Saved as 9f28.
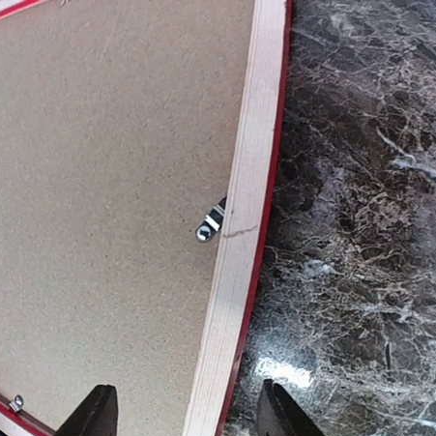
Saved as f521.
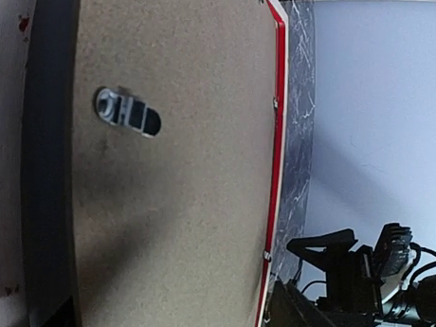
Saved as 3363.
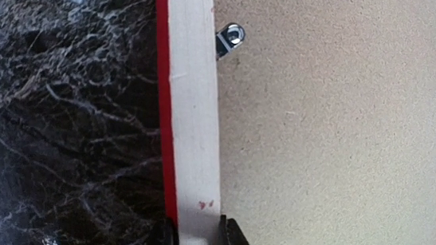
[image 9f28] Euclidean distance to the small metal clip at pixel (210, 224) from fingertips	98 mm
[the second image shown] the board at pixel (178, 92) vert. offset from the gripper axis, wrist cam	43 mm up
